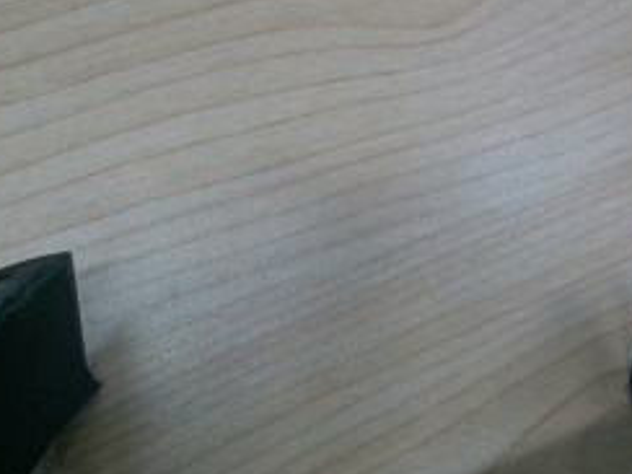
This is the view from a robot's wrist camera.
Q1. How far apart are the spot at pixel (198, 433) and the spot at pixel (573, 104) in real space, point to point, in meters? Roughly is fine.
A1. 0.10 m

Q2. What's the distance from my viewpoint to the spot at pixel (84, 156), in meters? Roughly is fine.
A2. 0.11 m

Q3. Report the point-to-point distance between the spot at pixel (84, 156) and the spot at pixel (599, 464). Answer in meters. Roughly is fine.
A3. 0.11 m

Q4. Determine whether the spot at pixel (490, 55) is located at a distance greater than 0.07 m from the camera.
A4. yes

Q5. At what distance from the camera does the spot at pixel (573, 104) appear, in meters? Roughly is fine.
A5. 0.12 m

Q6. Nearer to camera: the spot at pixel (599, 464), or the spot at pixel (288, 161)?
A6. the spot at pixel (599, 464)

